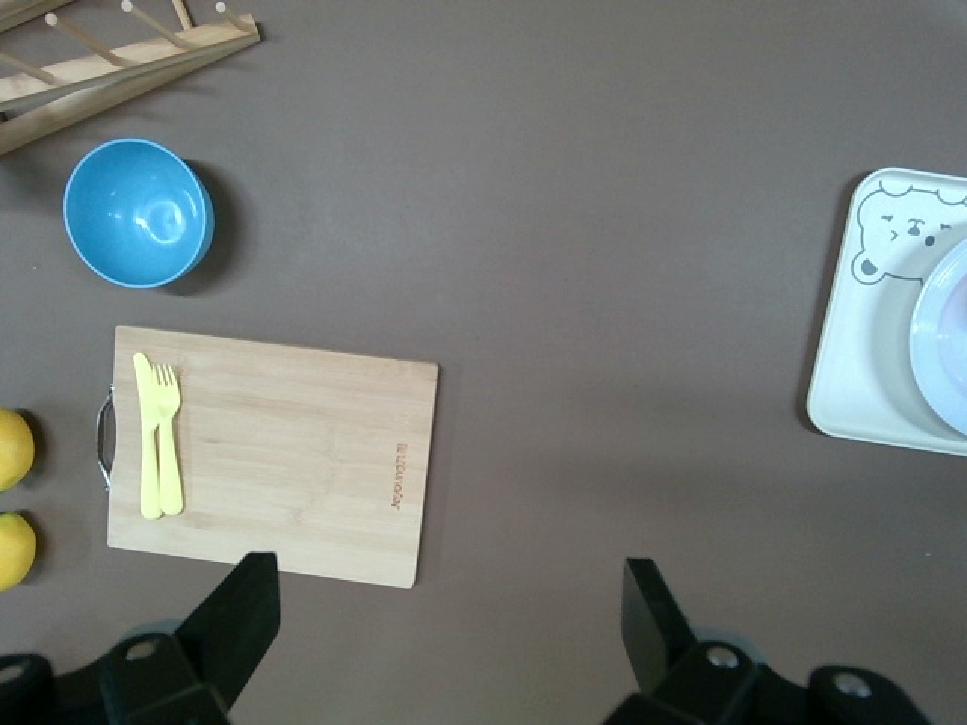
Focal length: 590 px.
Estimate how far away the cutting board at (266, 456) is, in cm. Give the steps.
Actual size ≈ 32.3 cm
Edge pixels: (117, 438), (426, 476)
Apparent size = √((426 - 117)² + (476 - 438)²) = 311 px
Distance from the camera = focal length · actual size / apparent size = 590 · 32.3 / 311 = 61.3 cm
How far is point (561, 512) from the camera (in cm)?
61.0
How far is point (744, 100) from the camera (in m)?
0.560
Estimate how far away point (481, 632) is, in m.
0.626
